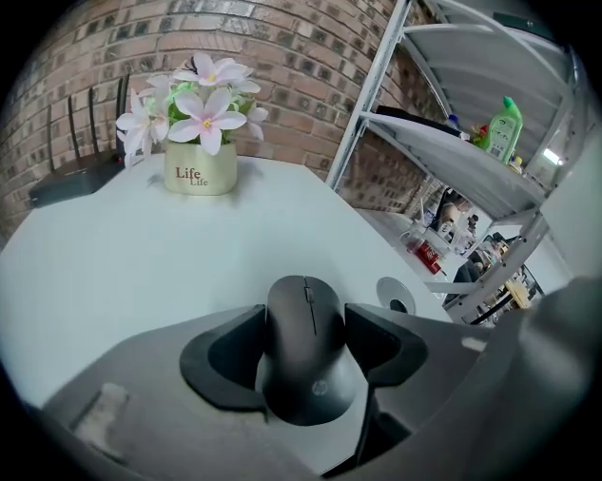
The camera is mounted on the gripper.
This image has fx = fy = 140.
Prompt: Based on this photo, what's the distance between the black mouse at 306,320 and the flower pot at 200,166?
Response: It's about 22.9 centimeters.

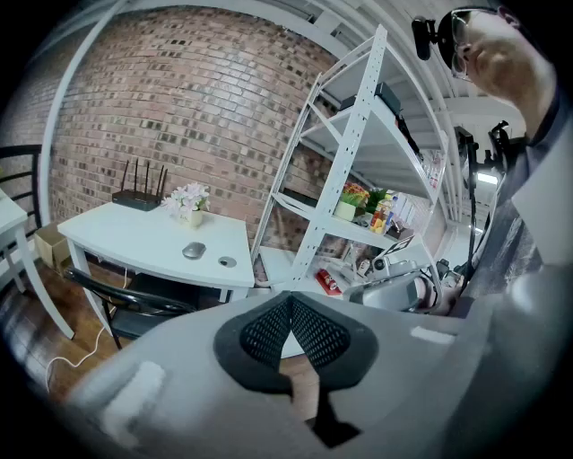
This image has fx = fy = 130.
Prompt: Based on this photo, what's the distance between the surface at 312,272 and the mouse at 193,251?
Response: It's about 68.1 centimeters.

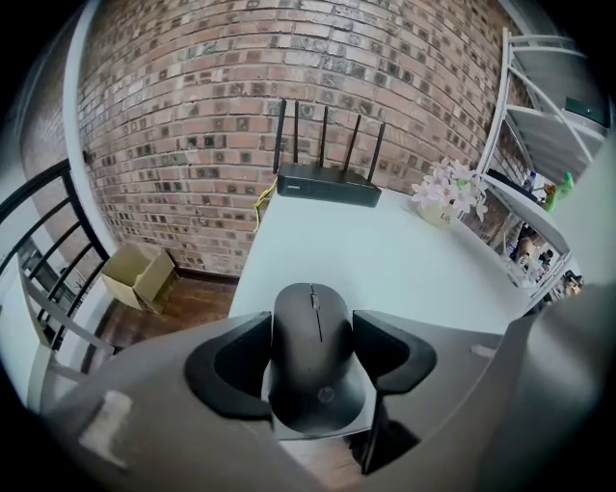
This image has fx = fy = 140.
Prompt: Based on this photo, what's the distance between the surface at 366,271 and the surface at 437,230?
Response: It's about 33.1 centimeters.

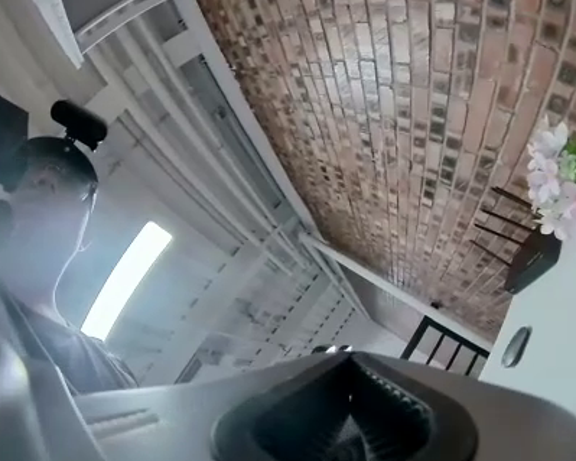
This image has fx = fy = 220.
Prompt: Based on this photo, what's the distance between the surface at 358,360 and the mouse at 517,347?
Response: It's about 52.6 centimeters.

